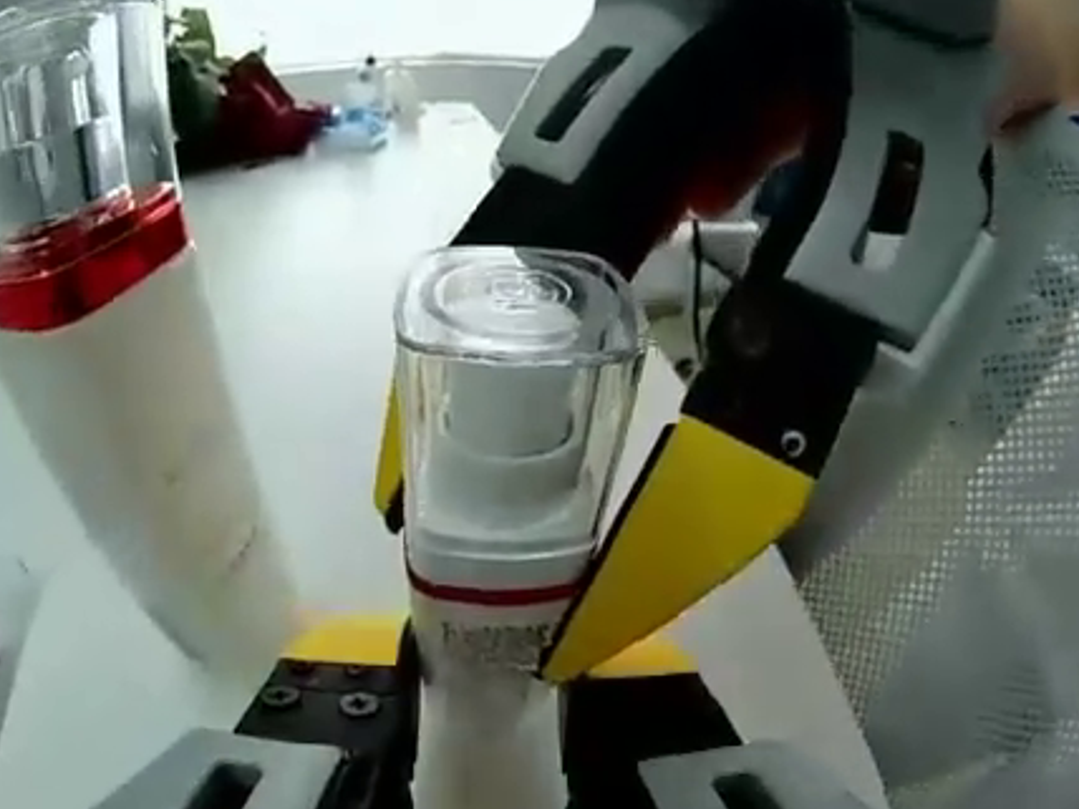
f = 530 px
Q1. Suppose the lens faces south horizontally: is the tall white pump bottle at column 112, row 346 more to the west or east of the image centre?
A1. East.

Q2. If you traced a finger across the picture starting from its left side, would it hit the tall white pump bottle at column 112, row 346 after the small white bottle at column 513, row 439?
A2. No.

